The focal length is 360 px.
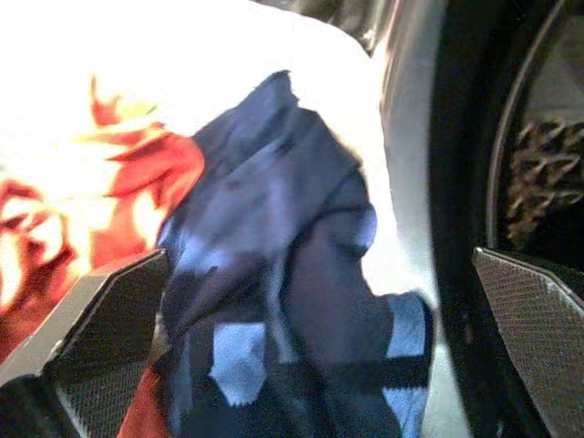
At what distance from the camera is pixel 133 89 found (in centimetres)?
24.5

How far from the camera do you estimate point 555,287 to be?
7.0 centimetres

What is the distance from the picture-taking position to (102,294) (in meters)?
0.074

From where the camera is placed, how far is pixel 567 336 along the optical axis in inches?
2.74

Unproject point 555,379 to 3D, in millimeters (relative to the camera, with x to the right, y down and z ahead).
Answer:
(54, 33, 72)

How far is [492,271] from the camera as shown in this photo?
9.1cm

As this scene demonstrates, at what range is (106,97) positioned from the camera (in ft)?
0.786

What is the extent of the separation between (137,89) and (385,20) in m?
0.167

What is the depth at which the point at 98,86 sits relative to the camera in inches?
9.39

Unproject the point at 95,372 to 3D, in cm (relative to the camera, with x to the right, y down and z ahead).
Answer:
(-3.9, 3.1, 7.0)

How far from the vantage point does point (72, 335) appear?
63 mm

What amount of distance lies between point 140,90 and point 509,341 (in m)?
0.254

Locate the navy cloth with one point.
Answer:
(292, 302)

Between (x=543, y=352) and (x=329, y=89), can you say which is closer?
(x=543, y=352)

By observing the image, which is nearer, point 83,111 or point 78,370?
point 78,370

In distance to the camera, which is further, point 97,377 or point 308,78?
point 308,78

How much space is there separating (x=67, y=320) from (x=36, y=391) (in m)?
0.013
